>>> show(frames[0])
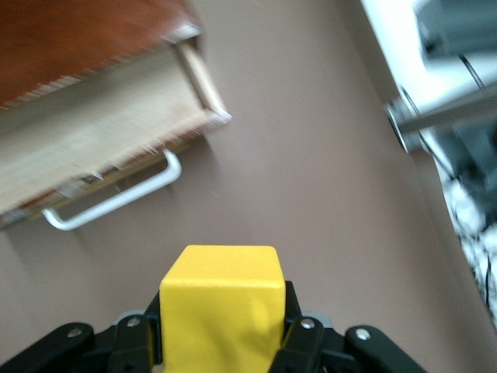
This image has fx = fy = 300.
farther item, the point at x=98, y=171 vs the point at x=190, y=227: the point at x=190, y=227
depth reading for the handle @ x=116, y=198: 0.37 metres
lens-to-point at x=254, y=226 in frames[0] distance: 0.55 metres
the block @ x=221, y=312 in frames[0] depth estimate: 0.12 metres
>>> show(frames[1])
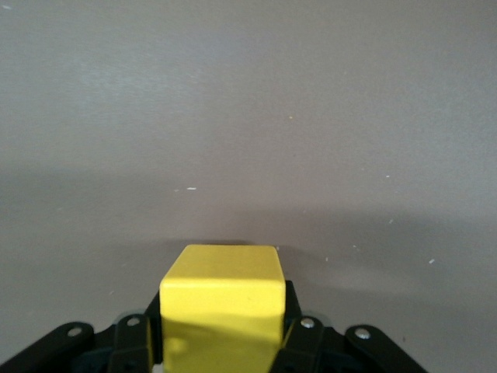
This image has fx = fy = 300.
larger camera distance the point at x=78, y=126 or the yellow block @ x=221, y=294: the point at x=78, y=126
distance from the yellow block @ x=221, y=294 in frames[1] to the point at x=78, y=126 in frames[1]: 0.14 metres
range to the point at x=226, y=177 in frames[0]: 0.54 metres
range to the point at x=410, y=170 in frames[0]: 0.60 metres
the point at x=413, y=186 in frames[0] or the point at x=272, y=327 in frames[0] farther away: the point at x=413, y=186 in frames[0]
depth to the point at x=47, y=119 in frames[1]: 0.18 metres
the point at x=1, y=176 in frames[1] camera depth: 0.19 metres
